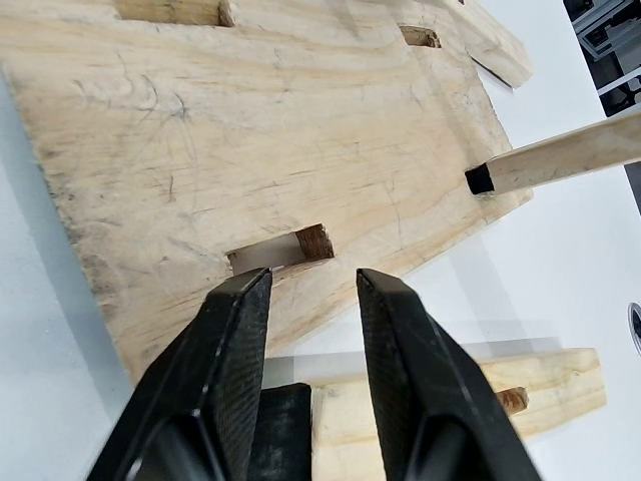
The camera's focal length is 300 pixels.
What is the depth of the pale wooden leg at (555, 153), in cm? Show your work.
Actual size ≈ 2.0 cm
Opposite edges: (551, 138), (562, 178)
Size in pixels = sqrt((562 - 551)^2 + (178 - 138)^2) = 41 px
Depth = focal length * actual size / size in pixels = 300 * 2.0 / 41 = 14.6 cm
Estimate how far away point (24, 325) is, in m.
0.088
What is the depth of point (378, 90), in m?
0.155
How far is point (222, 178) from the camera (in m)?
0.104
